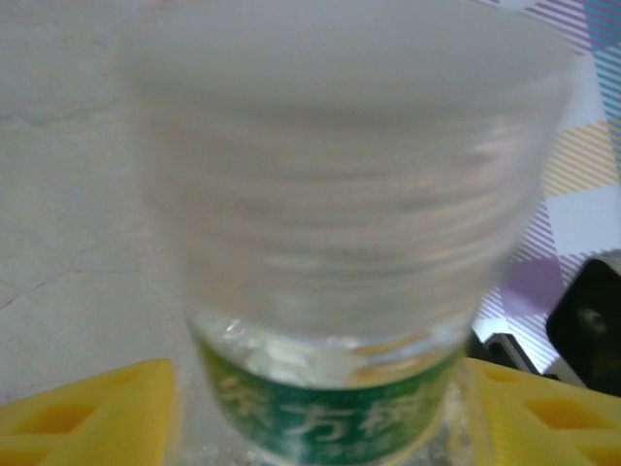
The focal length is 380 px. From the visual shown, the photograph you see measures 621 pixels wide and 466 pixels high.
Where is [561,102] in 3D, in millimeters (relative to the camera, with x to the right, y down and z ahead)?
(350, -180, 514)

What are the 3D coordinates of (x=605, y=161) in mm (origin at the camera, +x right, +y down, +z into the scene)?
(407, -98, 510)

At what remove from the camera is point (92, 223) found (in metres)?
0.319

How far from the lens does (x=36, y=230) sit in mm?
281

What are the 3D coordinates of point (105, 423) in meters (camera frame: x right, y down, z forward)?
(-0.033, 0.031, 0.062)

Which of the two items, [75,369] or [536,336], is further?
[536,336]

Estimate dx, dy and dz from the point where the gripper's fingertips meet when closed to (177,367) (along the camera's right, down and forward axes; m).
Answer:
(-0.123, 0.092, 0.270)

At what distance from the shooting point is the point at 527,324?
58.0 centimetres

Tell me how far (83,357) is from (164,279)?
0.099 meters

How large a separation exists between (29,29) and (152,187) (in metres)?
0.156

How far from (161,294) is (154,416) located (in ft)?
0.988

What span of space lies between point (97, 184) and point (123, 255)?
6.6cm

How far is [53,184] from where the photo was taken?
29.8cm

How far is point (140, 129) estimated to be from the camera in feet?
1.219

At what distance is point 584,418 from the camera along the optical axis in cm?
6.7

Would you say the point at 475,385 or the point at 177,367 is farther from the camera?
the point at 177,367

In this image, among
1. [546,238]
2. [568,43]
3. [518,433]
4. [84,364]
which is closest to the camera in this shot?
[518,433]

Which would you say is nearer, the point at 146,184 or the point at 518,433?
the point at 518,433

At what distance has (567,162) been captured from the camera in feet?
1.738

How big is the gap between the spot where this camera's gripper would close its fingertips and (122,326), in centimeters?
28.3

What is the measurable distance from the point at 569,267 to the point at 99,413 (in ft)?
2.124

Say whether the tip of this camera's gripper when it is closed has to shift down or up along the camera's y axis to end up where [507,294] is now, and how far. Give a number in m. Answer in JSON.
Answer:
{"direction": "down", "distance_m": 0.061}

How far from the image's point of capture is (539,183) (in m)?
0.551

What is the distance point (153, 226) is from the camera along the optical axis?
0.371m

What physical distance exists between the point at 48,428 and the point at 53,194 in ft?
0.920

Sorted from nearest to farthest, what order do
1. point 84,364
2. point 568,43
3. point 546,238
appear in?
point 84,364 < point 568,43 < point 546,238

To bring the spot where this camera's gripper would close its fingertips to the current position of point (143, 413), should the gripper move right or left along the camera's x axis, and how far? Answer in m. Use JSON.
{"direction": "left", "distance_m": 0.033}
